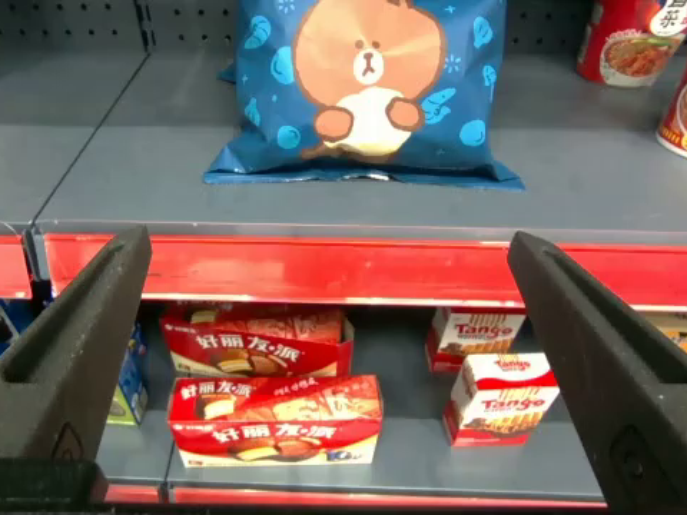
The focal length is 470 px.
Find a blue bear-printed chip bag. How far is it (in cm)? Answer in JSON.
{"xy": [367, 73], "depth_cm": 27.6}
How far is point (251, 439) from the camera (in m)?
0.552
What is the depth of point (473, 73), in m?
0.278
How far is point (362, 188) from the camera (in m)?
0.309
